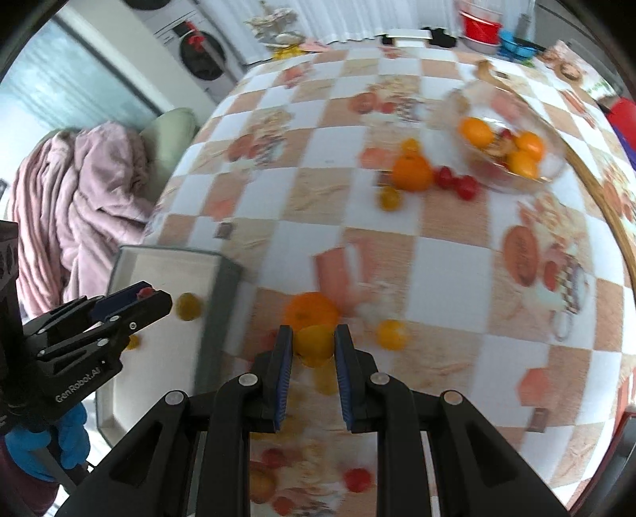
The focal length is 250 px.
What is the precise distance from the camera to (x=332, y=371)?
0.497 feet

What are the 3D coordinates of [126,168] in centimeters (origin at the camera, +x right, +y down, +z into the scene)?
(-49.9, -27.7, 47.3)

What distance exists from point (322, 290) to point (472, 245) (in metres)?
0.126

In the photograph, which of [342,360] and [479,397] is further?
[479,397]

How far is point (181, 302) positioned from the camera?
207mm

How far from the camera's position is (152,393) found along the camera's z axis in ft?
0.706

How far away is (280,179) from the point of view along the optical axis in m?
0.248

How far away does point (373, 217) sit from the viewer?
19.8 cm

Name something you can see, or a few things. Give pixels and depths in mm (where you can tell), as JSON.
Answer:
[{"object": "yellow tomato", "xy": [313, 341], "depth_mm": 114}, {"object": "tray", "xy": [159, 351], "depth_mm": 227}, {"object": "clear bowl", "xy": [512, 147]}, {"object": "desk", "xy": [457, 258], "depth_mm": 163}, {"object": "orange", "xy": [311, 312], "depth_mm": 160}]

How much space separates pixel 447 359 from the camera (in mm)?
144

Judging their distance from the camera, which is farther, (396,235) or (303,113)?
(303,113)

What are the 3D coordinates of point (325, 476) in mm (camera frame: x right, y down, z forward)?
(11, 162, 143)

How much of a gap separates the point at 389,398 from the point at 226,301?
177 millimetres

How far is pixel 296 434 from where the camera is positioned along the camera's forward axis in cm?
16.3

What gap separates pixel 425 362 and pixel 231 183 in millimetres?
277

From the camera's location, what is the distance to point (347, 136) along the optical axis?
0.778ft

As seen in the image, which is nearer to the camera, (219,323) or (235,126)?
(219,323)

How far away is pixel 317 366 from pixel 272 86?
0.434 metres
